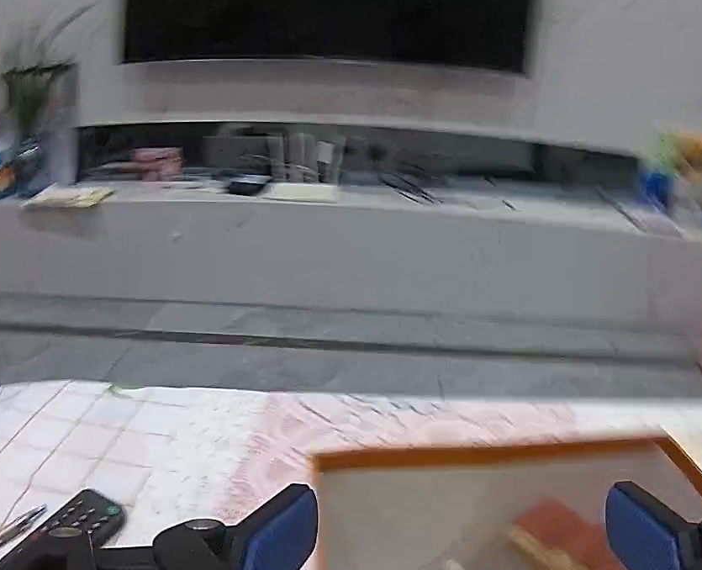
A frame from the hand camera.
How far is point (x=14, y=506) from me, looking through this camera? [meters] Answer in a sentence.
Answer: The distance from the camera to point (x=14, y=506) comes out to 0.4 m.
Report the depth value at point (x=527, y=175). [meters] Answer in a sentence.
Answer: Point (x=527, y=175) lies at roughly 1.9 m from the camera.
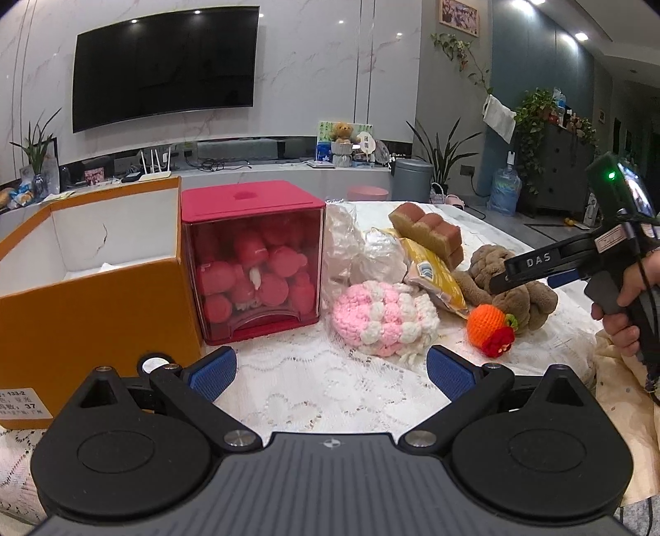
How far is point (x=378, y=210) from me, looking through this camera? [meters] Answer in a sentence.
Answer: The distance from the camera to point (x=378, y=210) comes out to 0.7 m.
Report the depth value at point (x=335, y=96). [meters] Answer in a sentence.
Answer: Point (x=335, y=96) lies at roughly 1.8 m from the camera.
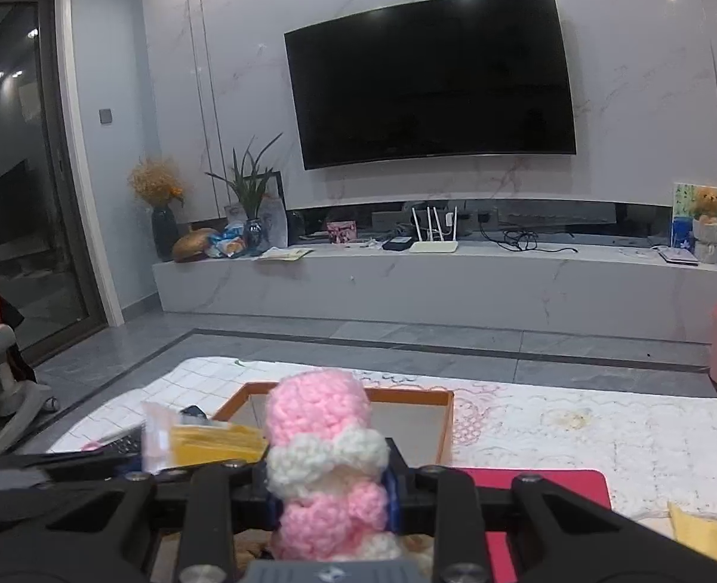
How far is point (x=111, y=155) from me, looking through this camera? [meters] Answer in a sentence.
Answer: The distance from the camera to point (x=111, y=155) comes out to 2.3 m.
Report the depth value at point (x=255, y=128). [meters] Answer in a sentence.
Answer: Point (x=255, y=128) lies at roughly 2.2 m from the camera.
